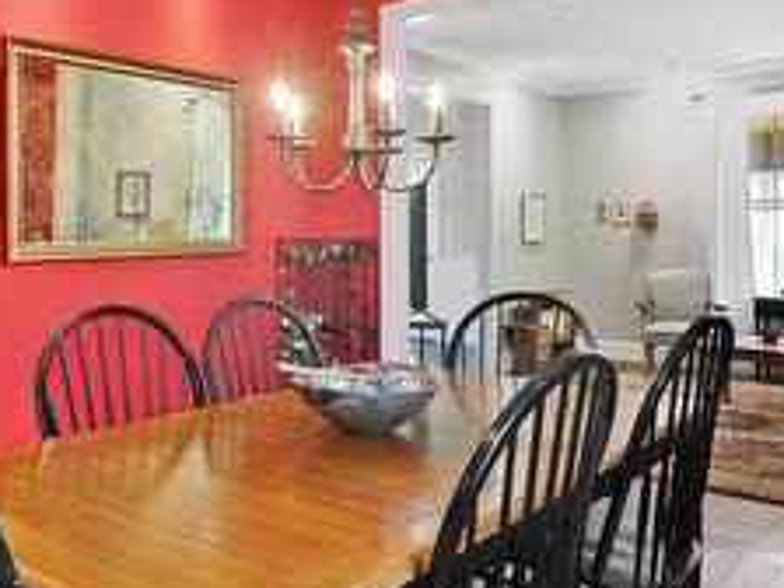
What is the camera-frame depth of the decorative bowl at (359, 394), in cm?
189.6
